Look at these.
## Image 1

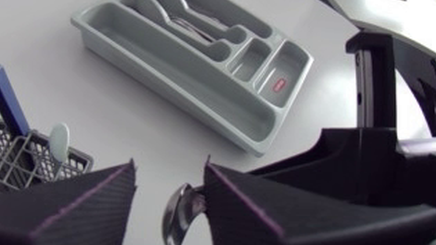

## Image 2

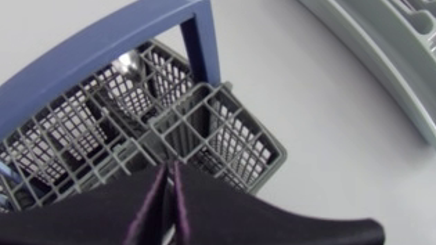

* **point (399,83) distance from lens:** 12.3 inches
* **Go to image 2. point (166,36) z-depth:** 15.2 inches
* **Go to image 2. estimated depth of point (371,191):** 11.9 inches
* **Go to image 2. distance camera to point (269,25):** 15.7 inches
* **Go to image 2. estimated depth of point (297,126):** 13.2 inches
